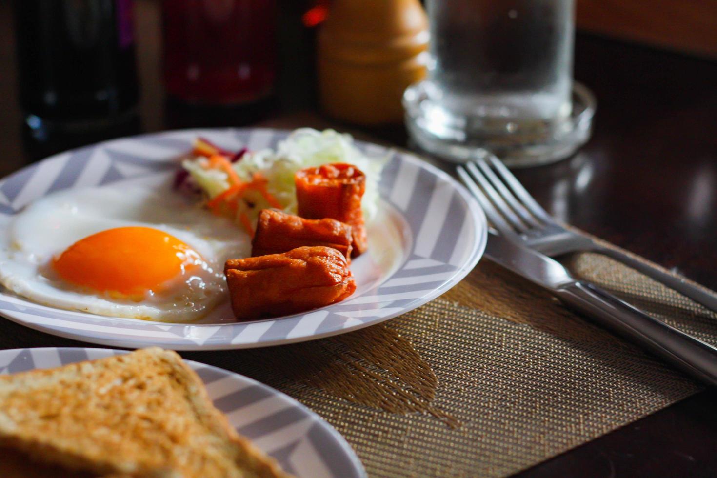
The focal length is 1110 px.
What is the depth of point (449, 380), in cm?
35.4
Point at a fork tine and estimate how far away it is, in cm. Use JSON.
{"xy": [495, 198], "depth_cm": 45.1}
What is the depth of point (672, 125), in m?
0.557
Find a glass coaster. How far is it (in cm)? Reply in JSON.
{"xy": [496, 132], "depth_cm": 50.5}
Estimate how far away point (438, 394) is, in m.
0.349
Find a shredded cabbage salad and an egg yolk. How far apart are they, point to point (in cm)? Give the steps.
Shredded cabbage salad: pixel (275, 172), depth ≈ 44.9 cm
Egg yolk: pixel (125, 262), depth ≈ 38.5 cm
Difference across the image ≈ 5.9 cm
Depth difference = 44.9 - 38.5 = 6.4 cm
Straight-line distance = sqrt(difference across the image^2 + depth difference^2) = sqrt(5.9^2 + 6.4^2) = 8.7 cm
